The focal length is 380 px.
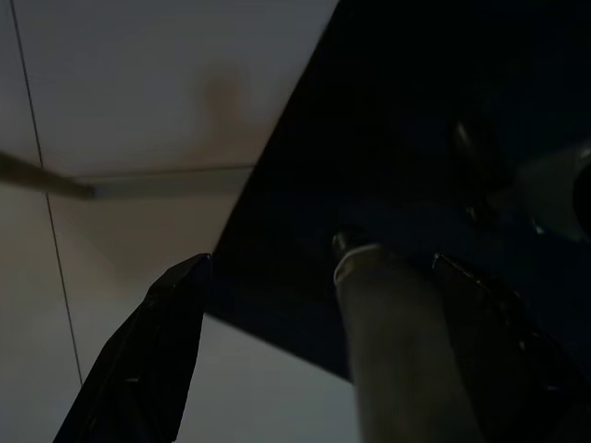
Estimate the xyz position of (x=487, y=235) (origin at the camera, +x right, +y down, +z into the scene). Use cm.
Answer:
(31.2, 2.3, 61.7)

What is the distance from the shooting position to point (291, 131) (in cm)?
61.6

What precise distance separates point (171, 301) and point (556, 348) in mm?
76

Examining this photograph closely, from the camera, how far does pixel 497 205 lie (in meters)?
0.575

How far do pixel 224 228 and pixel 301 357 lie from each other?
0.265 m

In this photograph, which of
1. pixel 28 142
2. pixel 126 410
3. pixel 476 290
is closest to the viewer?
pixel 126 410

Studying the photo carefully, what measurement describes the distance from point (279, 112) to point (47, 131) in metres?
0.377

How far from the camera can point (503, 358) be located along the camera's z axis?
76mm

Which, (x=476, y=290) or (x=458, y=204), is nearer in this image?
(x=476, y=290)

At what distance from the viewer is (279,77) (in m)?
0.614

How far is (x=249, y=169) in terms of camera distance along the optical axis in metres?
0.632

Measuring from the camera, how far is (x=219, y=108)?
0.621 m

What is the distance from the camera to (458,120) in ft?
1.983

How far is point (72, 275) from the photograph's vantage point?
65.2 cm

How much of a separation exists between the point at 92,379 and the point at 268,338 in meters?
0.626

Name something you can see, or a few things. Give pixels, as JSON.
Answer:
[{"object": "black mat", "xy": [415, 139]}]

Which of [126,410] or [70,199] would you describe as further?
[70,199]

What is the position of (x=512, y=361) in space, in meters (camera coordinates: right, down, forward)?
(0.042, 0.027, 0.073)
